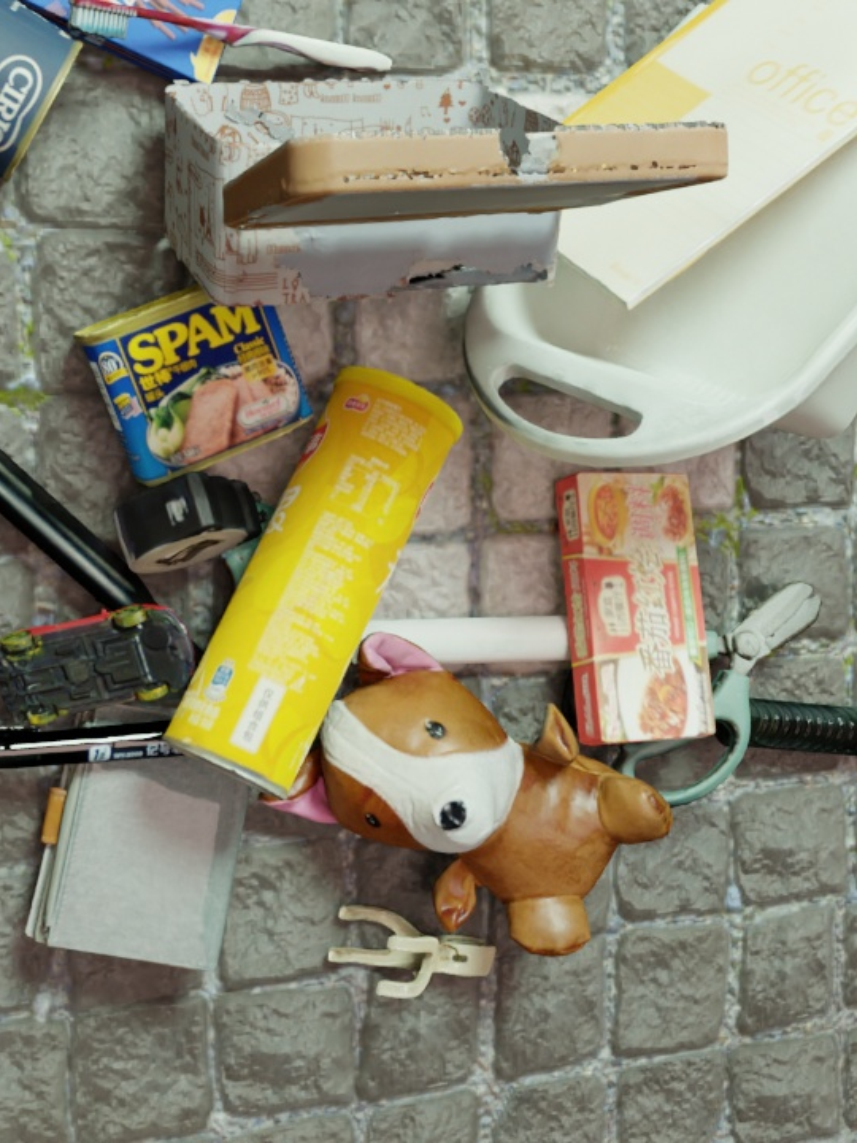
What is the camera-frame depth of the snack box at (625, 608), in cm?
82.6
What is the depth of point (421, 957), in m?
0.818
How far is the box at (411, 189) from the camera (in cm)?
64.8
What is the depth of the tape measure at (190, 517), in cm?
74.2
